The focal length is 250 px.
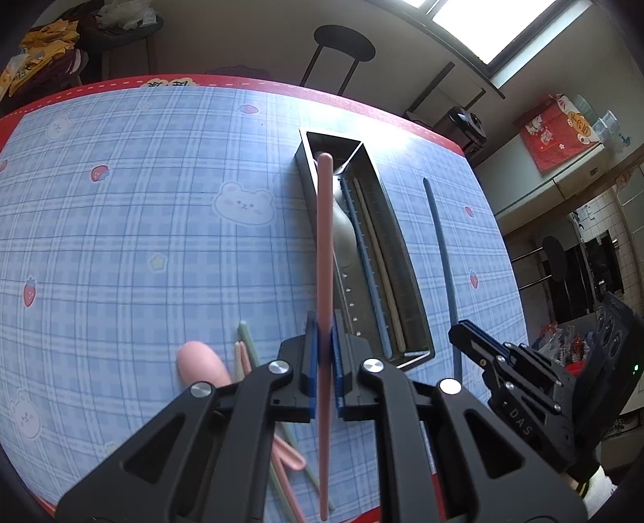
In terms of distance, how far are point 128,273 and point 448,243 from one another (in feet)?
1.432

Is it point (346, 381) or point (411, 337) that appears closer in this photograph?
point (346, 381)

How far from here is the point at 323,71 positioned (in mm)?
897

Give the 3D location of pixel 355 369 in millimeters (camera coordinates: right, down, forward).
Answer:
(12, 39, 81)

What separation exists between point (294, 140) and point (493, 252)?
1.472 ft

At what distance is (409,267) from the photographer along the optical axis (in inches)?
10.15

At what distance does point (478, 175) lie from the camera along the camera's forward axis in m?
1.602

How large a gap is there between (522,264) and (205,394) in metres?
2.948

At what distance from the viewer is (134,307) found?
0.564 ft

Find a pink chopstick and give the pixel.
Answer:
[324,250]

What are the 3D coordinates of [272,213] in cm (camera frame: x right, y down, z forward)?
(-5.4, -5.0, 26.3)

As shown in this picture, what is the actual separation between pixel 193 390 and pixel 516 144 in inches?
81.53

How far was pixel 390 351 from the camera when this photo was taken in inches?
9.88

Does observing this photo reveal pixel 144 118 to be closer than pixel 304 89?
Yes

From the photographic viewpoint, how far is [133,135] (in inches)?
8.68

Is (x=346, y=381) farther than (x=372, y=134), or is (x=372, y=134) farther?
(x=372, y=134)

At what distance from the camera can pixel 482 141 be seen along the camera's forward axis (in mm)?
1009

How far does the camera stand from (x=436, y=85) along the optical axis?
1051 mm
